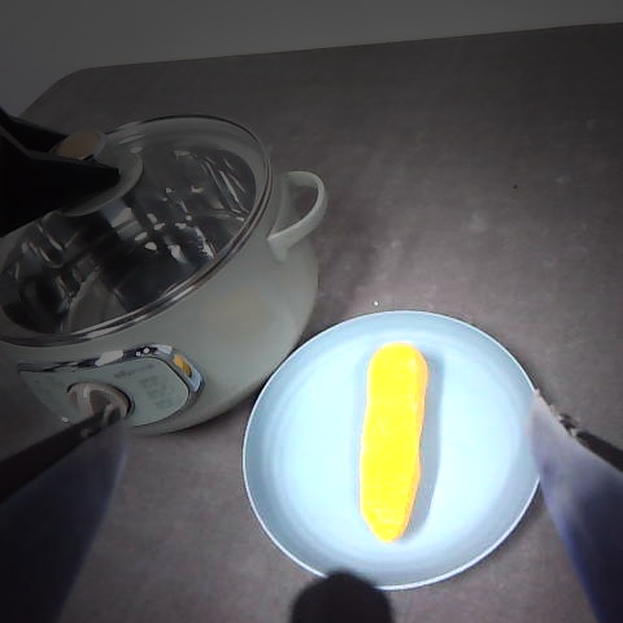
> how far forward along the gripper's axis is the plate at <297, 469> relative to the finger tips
Approximately 22.4 centimetres
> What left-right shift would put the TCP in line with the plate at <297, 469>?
Left: 2.3 centimetres
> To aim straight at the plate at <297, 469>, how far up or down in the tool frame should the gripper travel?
Down: 17.8 centimetres
